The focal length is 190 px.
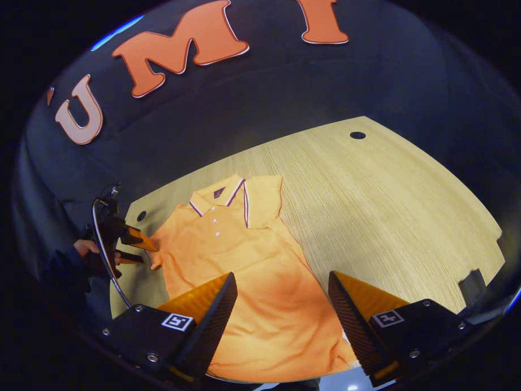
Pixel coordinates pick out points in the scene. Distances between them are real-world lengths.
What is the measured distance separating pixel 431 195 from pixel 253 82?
0.534 metres

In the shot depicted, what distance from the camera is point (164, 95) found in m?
0.388

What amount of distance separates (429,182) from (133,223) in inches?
34.14

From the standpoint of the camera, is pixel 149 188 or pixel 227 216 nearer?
pixel 227 216

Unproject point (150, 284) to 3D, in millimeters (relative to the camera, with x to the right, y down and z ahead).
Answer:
(-256, 224, 308)

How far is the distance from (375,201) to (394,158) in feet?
0.565

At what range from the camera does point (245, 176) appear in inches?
18.92

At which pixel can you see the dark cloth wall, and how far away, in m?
[310, 77], 0.404 m

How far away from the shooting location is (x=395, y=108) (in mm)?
439

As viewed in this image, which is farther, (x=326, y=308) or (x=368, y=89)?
(x=368, y=89)

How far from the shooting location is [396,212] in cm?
25.3

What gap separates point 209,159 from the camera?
593 mm

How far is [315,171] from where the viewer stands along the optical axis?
0.402m

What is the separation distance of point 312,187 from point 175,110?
0.456 metres

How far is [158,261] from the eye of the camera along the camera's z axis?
348mm

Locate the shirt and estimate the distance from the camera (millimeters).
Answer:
(231, 247), 312 millimeters

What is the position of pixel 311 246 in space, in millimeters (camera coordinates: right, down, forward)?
(81, 93, 275)

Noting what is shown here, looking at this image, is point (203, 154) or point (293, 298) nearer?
point (293, 298)

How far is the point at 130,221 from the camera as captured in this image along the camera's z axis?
543mm
